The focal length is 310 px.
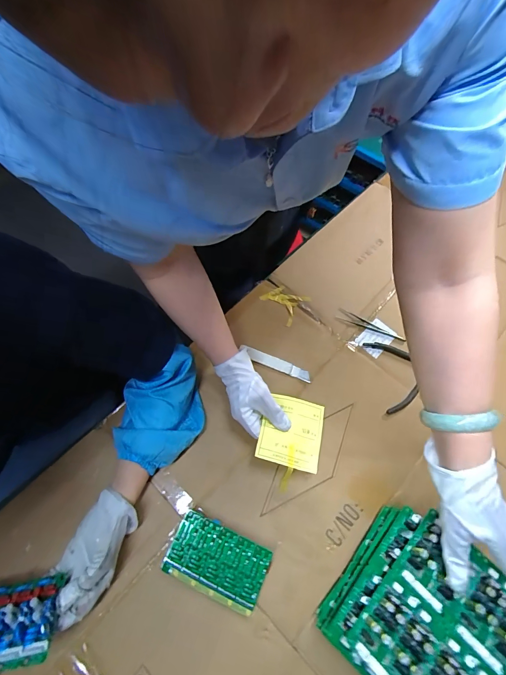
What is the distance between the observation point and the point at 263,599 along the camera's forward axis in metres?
0.413

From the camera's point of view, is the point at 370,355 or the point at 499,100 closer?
the point at 499,100

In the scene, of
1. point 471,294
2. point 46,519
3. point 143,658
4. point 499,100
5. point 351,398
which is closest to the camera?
point 499,100

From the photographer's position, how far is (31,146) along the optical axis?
19.7cm

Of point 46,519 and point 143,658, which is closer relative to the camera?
point 143,658

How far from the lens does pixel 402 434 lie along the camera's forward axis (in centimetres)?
51.1

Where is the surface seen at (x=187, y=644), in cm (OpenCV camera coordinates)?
(-8.5, 39.6, 39.1)

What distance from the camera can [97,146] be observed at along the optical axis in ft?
0.721

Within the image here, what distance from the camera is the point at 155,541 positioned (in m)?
0.436

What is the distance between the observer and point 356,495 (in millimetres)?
476

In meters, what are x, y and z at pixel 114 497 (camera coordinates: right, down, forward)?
(-0.187, 0.216, 0.411)

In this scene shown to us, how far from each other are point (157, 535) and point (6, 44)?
52.1 cm

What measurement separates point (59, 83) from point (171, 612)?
1.856ft

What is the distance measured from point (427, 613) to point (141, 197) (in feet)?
1.674

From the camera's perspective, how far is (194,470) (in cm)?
47.0

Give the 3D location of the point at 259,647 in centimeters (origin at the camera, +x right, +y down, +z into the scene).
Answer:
(0.9, 39.9, 39.2)

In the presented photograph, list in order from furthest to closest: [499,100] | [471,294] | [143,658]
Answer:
1. [143,658]
2. [471,294]
3. [499,100]

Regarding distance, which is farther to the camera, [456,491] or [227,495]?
[227,495]

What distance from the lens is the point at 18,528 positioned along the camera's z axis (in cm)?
41.5

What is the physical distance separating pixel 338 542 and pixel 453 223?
0.435 metres

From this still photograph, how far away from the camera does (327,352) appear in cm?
57.6

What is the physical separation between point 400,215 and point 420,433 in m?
0.360

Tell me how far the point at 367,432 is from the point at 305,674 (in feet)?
1.061
